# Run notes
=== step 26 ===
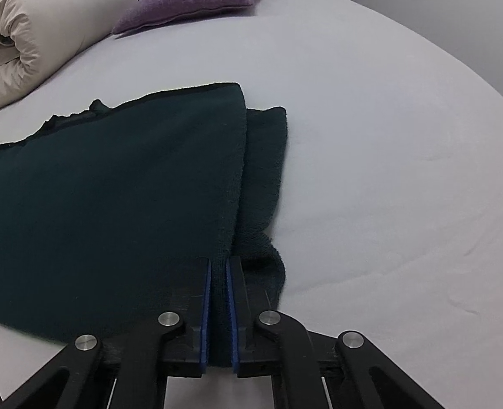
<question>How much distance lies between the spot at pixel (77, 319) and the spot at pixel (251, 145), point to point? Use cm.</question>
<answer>17.8</answer>
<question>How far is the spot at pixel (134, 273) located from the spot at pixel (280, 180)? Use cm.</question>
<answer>11.7</answer>
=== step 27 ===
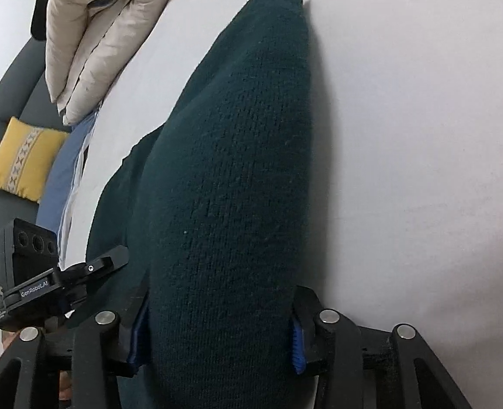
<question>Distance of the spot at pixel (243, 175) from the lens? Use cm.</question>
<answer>9.5</answer>
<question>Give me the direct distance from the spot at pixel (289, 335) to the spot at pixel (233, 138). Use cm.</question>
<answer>7.6</answer>
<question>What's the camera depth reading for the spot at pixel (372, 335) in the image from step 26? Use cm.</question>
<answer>12.3</answer>
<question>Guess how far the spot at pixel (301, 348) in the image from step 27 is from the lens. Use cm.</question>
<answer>7.8</answer>
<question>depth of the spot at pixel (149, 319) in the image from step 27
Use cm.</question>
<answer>8.7</answer>
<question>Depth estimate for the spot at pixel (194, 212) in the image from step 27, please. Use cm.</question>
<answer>9.0</answer>
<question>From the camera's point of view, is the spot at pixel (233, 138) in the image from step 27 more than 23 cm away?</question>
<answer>Nope</answer>
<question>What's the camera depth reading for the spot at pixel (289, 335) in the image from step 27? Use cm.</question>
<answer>8.9</answer>
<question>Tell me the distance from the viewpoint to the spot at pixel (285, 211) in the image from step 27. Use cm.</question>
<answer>9.6</answer>
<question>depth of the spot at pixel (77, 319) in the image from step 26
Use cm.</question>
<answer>13.0</answer>
